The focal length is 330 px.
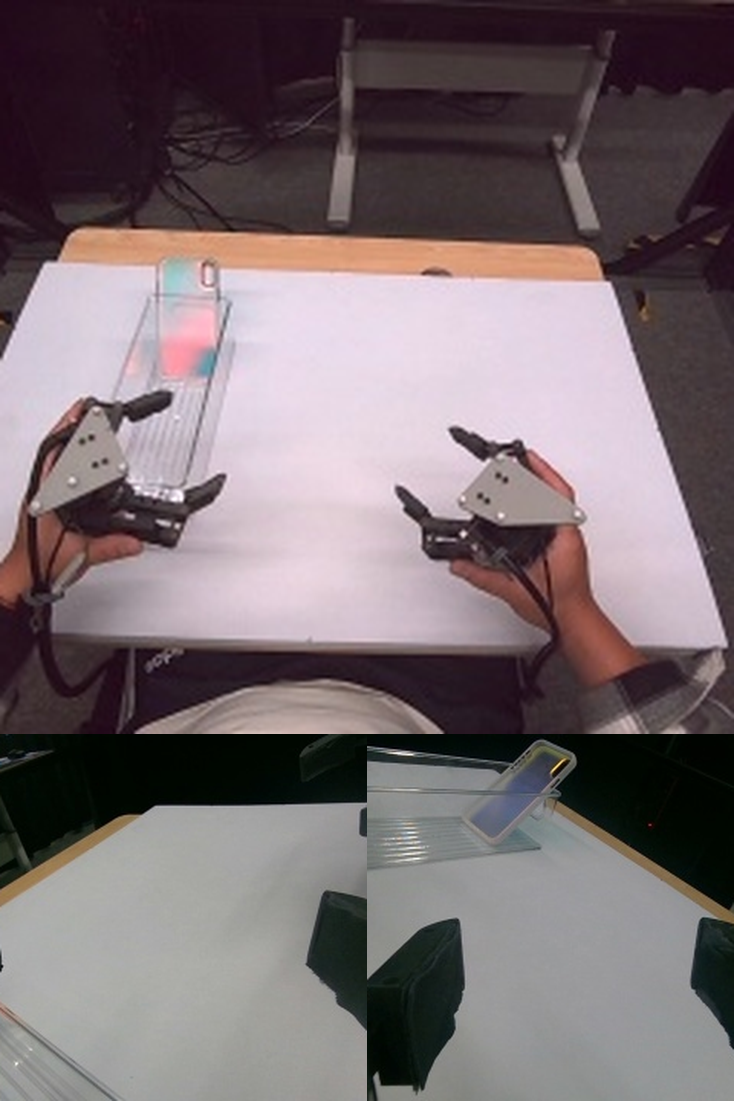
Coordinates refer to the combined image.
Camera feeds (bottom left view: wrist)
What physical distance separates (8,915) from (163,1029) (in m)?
0.284

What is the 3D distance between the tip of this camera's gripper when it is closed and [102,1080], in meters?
0.153

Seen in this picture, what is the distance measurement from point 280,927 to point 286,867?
11.5cm

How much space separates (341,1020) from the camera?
0.237m

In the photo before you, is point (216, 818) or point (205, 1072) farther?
point (216, 818)

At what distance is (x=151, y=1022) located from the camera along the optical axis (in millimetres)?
249

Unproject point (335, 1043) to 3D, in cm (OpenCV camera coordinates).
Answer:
(9.3, 7.9, 22.3)

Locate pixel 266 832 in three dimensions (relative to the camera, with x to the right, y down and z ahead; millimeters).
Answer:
(116, -121, 498)

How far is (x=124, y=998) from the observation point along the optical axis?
0.271 metres

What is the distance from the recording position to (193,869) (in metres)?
0.439

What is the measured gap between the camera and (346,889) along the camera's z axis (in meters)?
0.361

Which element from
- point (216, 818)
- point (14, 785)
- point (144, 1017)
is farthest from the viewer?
point (14, 785)

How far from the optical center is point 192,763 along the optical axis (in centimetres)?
110.5

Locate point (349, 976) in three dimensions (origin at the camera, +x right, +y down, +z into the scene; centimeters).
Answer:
(3.9, 1.4, 8.6)

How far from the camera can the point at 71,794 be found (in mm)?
2402

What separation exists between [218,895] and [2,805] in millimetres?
1582

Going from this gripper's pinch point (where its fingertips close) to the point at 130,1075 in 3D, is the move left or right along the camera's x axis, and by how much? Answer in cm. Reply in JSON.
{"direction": "left", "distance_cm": 2.6}

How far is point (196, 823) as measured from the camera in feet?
1.868

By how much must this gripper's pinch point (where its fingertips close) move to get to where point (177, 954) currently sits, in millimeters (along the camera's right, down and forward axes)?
(2, 32, 197)

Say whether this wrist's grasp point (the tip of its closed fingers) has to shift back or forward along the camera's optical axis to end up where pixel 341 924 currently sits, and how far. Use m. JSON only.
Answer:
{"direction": "back", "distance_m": 0.025}

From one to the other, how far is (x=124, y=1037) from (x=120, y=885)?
235mm

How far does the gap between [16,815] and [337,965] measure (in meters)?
2.397

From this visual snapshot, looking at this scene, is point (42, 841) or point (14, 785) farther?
point (42, 841)

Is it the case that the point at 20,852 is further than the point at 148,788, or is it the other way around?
the point at 20,852

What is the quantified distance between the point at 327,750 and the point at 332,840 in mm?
200

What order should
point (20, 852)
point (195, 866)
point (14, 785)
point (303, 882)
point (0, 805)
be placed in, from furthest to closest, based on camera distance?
point (14, 785), point (20, 852), point (0, 805), point (195, 866), point (303, 882)

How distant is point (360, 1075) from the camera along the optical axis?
8.11 inches
